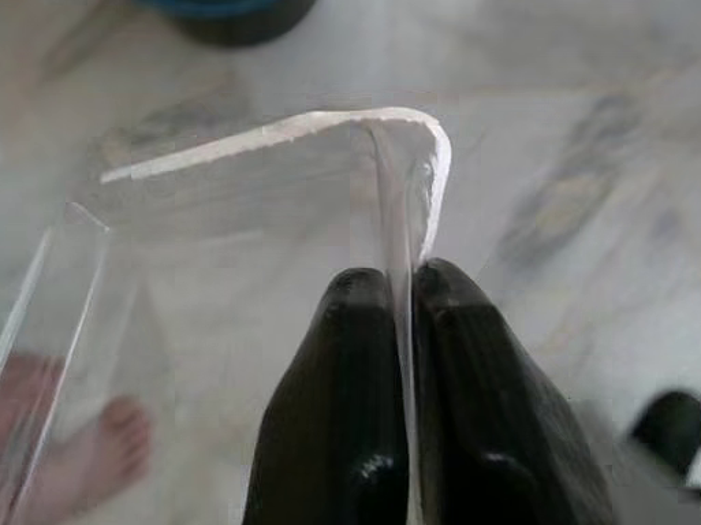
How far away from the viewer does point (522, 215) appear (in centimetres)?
64.9

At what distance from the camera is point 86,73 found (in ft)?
2.694

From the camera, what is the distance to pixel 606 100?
635 mm

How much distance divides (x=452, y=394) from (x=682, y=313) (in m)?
0.679

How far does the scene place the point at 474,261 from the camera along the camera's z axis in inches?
26.07

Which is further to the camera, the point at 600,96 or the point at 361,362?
the point at 600,96

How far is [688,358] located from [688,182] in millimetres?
201

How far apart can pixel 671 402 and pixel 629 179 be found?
26.0cm

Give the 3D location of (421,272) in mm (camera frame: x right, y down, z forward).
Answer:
(11, 2, 89)

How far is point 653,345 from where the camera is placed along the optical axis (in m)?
0.635

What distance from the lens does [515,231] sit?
65.2 cm

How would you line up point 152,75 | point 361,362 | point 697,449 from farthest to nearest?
point 152,75 > point 697,449 > point 361,362

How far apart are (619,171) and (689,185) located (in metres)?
0.079

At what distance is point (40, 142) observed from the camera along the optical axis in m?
0.821

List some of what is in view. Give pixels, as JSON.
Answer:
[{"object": "clear plastic package", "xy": [256, 192]}]

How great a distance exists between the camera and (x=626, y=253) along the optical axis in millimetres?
640

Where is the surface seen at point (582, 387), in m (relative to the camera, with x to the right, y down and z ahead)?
(0.268, 0.144, 0.644)

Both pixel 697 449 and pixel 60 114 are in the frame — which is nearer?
pixel 697 449
